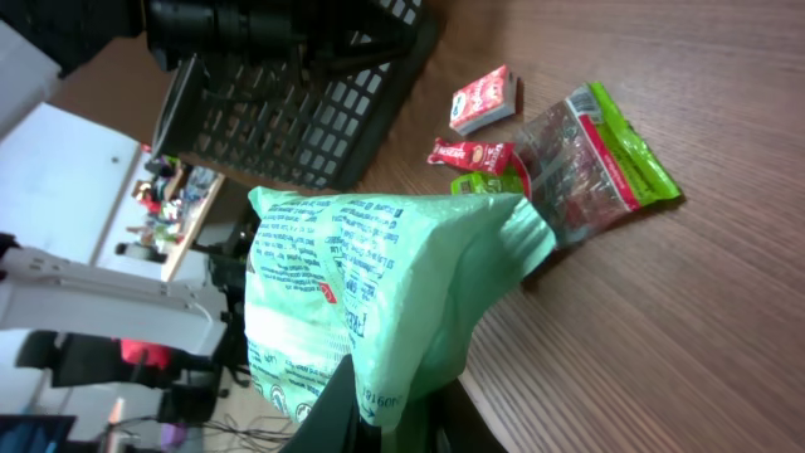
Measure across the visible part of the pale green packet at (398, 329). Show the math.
Actual size ≈ 4.3 cm
Endpoints: (396, 423), (402, 197)
Size in pixels = √((402 − 396)² + (423 − 197)²) = 226 px
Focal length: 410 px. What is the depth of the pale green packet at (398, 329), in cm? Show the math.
Depth = focal length × actual size ÷ size in pixels = 410 × 4.3 ÷ 226 = 7.8 cm
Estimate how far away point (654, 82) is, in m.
0.327
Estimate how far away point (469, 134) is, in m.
0.483
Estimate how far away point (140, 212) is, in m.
2.345
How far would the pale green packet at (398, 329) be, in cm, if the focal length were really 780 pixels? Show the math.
Depth = focal length × actual size ÷ size in pixels = 780 × 4.3 ÷ 226 = 14.8 cm
